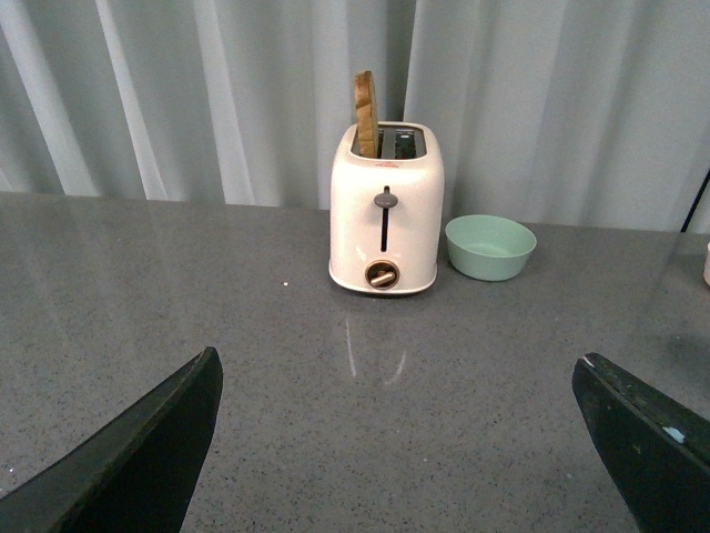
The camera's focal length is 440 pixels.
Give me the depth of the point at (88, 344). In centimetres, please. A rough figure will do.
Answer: 47 cm
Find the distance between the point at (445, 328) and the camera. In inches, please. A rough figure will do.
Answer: 20 in
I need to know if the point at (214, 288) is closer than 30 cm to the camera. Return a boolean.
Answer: false
